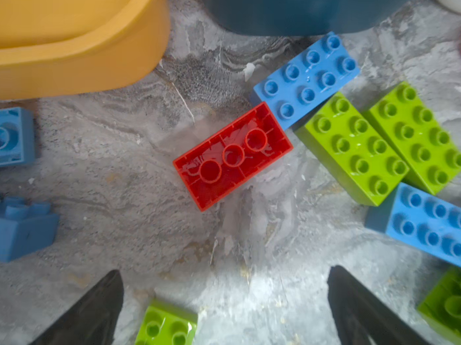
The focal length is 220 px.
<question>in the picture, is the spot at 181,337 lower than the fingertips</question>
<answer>yep</answer>
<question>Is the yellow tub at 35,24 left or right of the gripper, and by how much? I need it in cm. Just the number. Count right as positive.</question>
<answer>-12.7</answer>
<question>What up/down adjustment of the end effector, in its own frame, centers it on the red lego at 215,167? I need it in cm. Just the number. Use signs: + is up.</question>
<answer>2.2</answer>
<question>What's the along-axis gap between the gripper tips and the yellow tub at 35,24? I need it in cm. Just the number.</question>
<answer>11.1</answer>
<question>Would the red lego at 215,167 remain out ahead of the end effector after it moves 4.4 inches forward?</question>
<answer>nope</answer>
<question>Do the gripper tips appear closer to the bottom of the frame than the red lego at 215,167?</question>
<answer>yep</answer>
